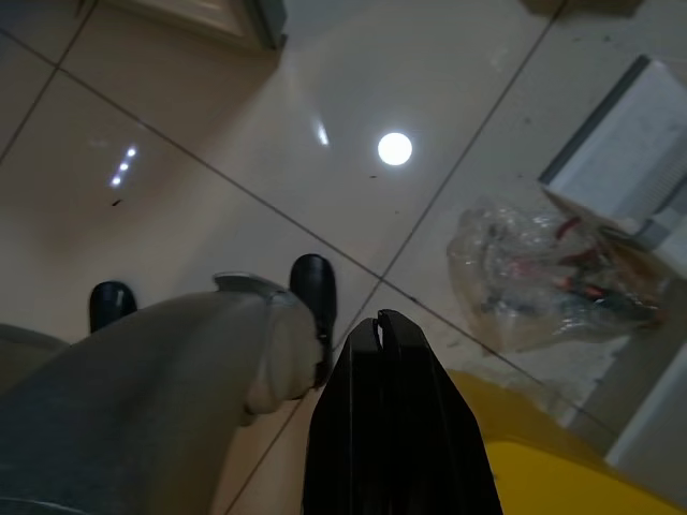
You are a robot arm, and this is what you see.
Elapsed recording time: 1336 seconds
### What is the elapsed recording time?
The elapsed recording time is 1336 seconds.

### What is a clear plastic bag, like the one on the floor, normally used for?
Holding or carrying items.

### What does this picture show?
A downward view of a shiny, light tiled floor with a person's legs and dark shoes, a clear plastic bag of items, a box-like object and something yellow, with a black gripper at the bottom edge.

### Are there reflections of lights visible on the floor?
Yes, there are.

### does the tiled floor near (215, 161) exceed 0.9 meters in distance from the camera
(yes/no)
no

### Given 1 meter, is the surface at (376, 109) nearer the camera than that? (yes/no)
yes

